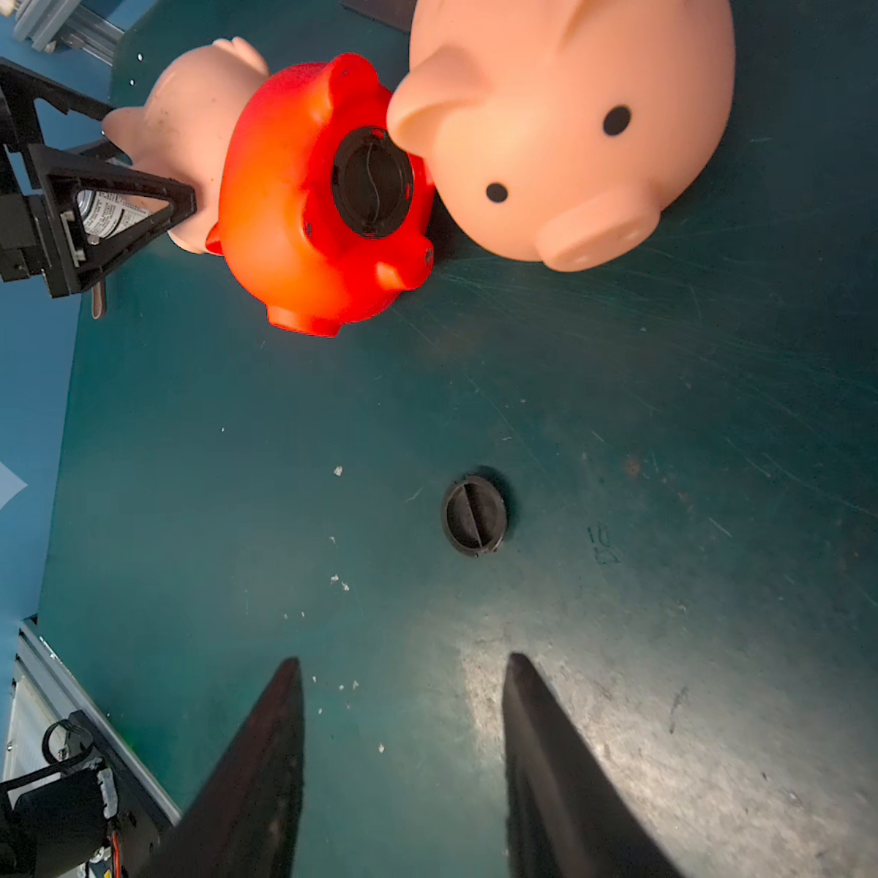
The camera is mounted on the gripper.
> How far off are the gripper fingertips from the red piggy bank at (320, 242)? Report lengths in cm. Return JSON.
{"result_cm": 18.2}
